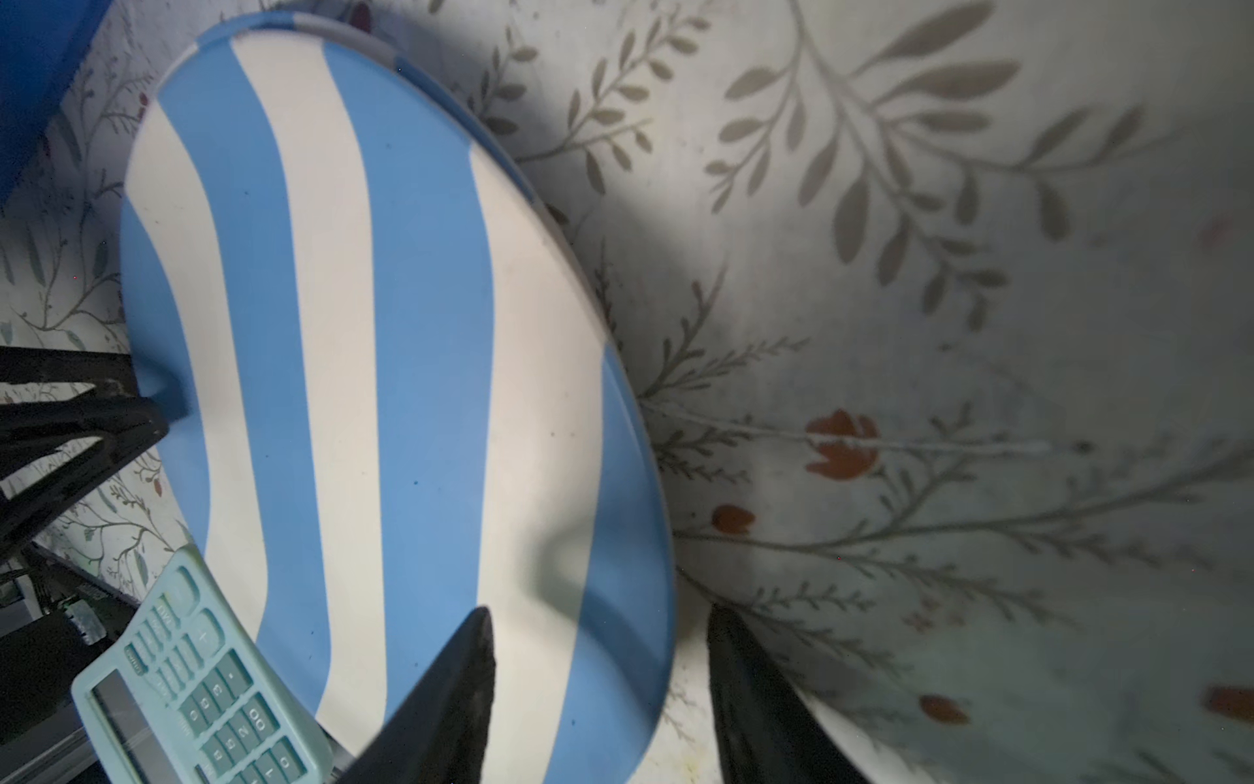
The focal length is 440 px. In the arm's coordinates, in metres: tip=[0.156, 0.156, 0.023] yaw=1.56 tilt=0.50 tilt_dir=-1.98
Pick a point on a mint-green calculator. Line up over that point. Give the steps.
Mint-green calculator: at (189, 711)
Going straight down, the gripper lands at: (601, 630)
Gap right in the picture ≈ -0.223 m
Gap up in the picture ≈ -0.133 m
Picture right, in the arm's axes = (cos(yaw), sin(yaw)) = (cos(1.56), sin(1.56)) = (0.011, 1.000)
Picture up, in the arm's axes = (-sin(yaw), cos(yaw)) = (-1.000, 0.011)
Move = gap right * picture right + gap up * picture up = -0.223 * (0.011, 1.000) + (-0.133) * (-1.000, 0.011) = (0.131, -0.224) m
New position = tip + move = (0.156, 0.156) + (0.131, -0.224) = (0.287, -0.068) m
Length of the move = sqrt(0.131^2 + (-0.224)^2) = 0.259 m
Lined up before the move (within 0.02 m)? 0.259 >= 0.02, so no
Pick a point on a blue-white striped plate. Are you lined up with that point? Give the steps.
Blue-white striped plate: at (407, 455)
Going straight down, the gripper lands at: (601, 630)
Gap right in the picture ≈ -0.055 m
Gap up in the picture ≈ 0.027 m
Picture right, in the arm's axes = (cos(yaw), sin(yaw)) = (cos(1.56), sin(1.56)) = (0.011, 1.000)
Picture up, in the arm's axes = (-sin(yaw), cos(yaw)) = (-1.000, 0.011)
Move = gap right * picture right + gap up * picture up = -0.055 * (0.011, 1.000) + 0.027 * (-1.000, 0.011) = (-0.028, -0.055) m
New position = tip + move = (0.156, 0.156) + (-0.028, -0.055) = (0.128, 0.101) m
Length of the move = sqrt((-0.028)^2 + (-0.055)^2) = 0.062 m
Lined up (within 0.02 m)? 0.062 >= 0.02, so no
